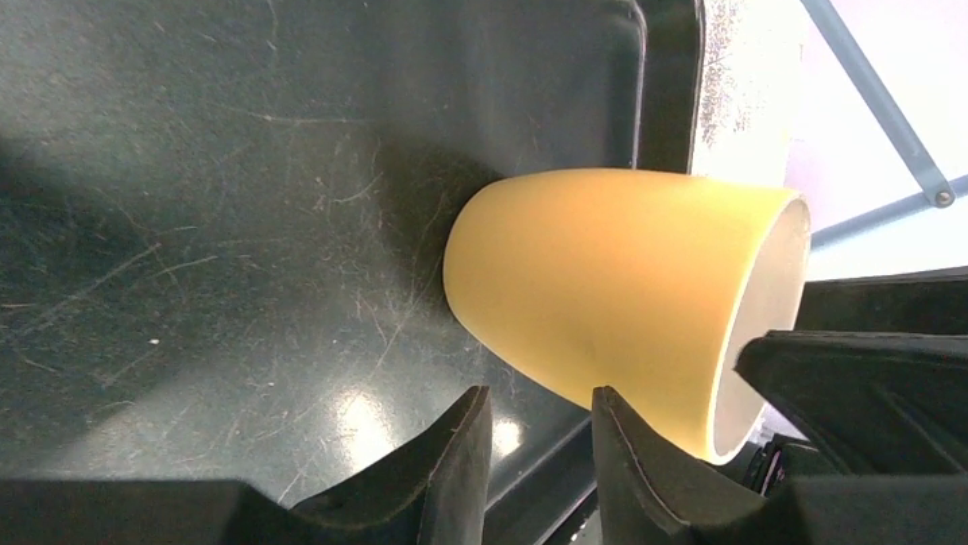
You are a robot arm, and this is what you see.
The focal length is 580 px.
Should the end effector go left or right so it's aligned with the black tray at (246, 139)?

Left

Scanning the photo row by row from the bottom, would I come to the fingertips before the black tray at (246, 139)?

Yes

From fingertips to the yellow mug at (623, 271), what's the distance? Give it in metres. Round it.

0.04 metres

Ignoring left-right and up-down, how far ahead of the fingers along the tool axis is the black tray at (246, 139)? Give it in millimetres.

36 millimetres

